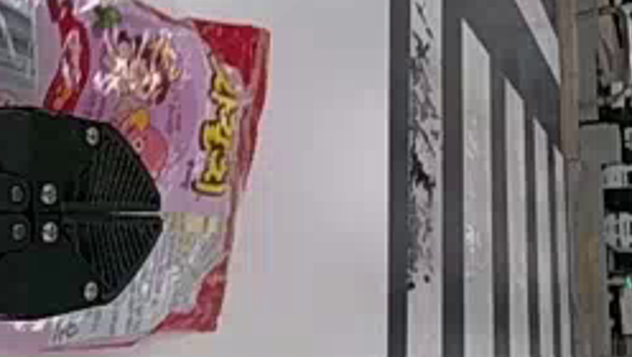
From the viewpoint, the spot at pixel (533,87) is farther than the spot at pixel (266,253) by approximately 4525 millimeters.
From the viewpoint, the spot at pixel (268,218) is farther than the spot at pixel (197,179) by approximately 131 millimeters.
From the viewpoint, the spot at pixel (523,302) is farther than the spot at pixel (383,138) by approximately 3467 millimeters.
Seen from the camera, the spot at pixel (459,131) lies at a depth of 3099 millimeters.
